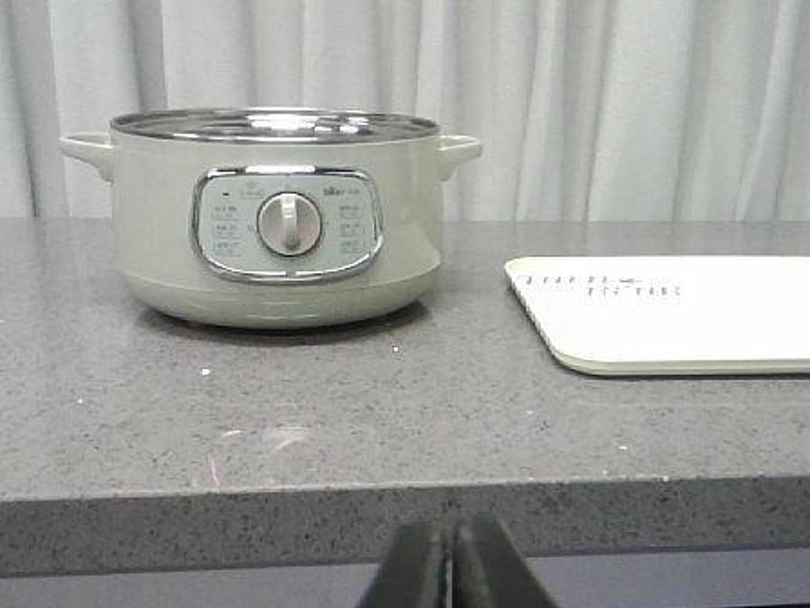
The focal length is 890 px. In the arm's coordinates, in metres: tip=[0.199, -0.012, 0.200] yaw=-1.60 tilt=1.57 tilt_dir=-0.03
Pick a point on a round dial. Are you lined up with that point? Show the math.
Round dial: at (288, 216)
Going straight down, the gripper lands at: (444, 577)
Offset right in the picture ≈ -0.083 m
Offset up in the picture ≈ 0.422 m
Picture right, in the arm's axes = (cos(yaw), sin(yaw)) = (cos(-1.60), sin(-1.60)) = (-0.029, -1.000)
Picture up, in the arm's axes = (-sin(yaw), cos(yaw)) = (1.000, -0.029)
Move = offset right · picture right + offset up · picture up = -0.083 · (-0.029, -1.000) + 0.422 · (1.000, -0.029) = (0.424, 0.071) m
Goal = tip + move = (0.199, -0.012) + (0.424, 0.071) = (0.623, 0.059) m
Distance to move = √(0.424² + 0.071²) = 0.430 m
Lined up (within 0.02 m)? 0.430 ≥ 0.02, so no
